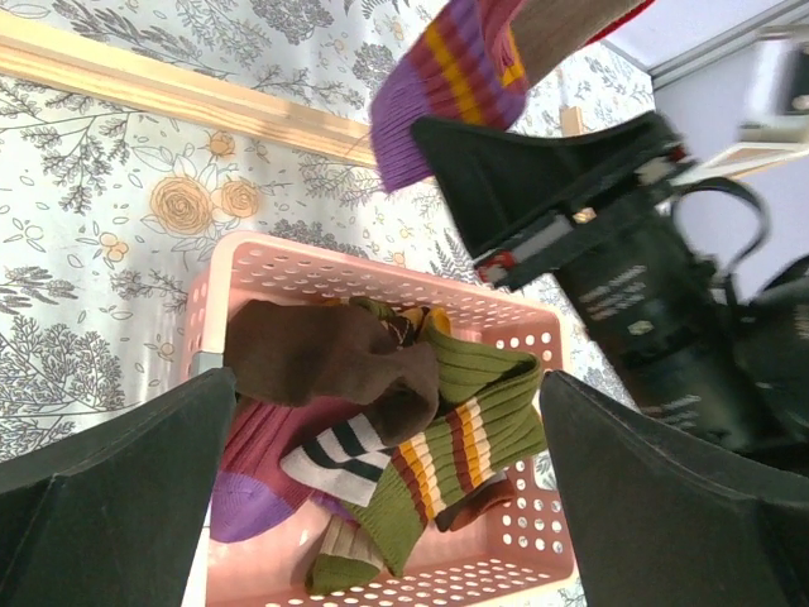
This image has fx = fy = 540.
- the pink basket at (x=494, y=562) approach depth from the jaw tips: 0.041 metres
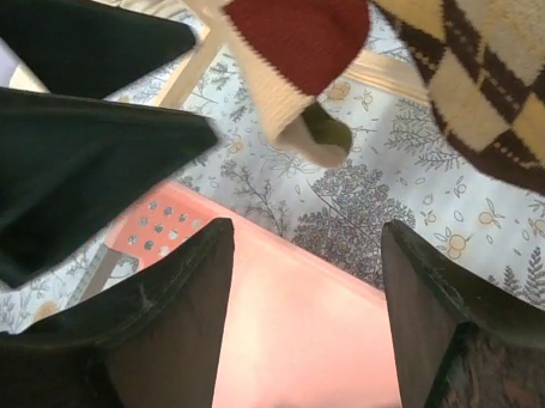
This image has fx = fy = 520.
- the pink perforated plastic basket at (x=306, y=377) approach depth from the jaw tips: 0.033 metres
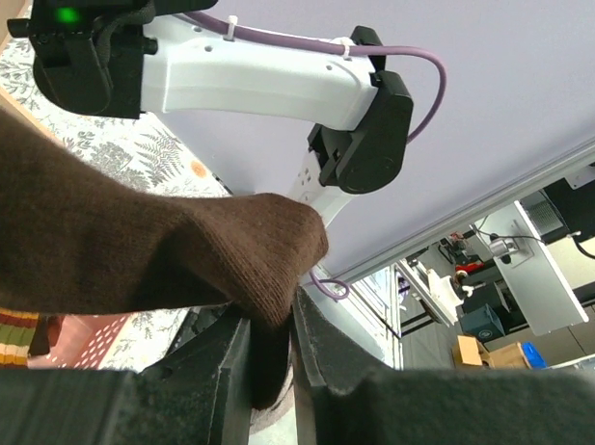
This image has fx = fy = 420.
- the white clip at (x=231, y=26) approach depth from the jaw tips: 0.227 metres
